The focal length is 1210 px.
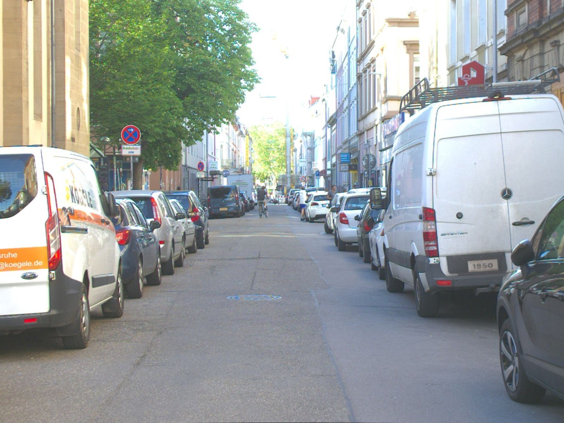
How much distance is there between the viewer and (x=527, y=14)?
1075 inches

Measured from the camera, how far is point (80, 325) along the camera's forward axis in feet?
36.9

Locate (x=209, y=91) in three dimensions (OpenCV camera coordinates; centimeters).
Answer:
(-323, -529, 5355)

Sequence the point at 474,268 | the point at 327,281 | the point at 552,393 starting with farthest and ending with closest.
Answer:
the point at 327,281
the point at 474,268
the point at 552,393

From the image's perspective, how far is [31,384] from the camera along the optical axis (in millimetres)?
9605

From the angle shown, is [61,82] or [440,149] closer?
[440,149]

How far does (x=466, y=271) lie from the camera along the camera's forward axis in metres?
13.9

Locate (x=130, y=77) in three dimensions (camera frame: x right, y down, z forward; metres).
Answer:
(-5.97, -5.25, 47.80)

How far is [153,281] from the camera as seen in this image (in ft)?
57.3

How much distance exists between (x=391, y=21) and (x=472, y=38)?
1030 inches

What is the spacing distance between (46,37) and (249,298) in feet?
67.4

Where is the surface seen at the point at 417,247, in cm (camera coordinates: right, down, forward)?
(176, 47, 1564)

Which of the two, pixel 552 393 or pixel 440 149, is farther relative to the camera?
pixel 440 149

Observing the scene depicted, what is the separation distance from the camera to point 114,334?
12.8 m

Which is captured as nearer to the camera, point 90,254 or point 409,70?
point 90,254

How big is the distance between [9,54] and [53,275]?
2025 centimetres

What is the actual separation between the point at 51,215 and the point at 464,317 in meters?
6.32

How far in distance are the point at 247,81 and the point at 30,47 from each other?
81.6 feet

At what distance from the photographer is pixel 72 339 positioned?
11.6 m

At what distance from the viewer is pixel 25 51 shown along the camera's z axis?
30.5 m

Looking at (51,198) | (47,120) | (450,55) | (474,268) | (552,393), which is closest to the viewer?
(552,393)

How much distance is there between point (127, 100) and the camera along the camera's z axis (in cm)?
4217

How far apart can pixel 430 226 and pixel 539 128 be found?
169 cm
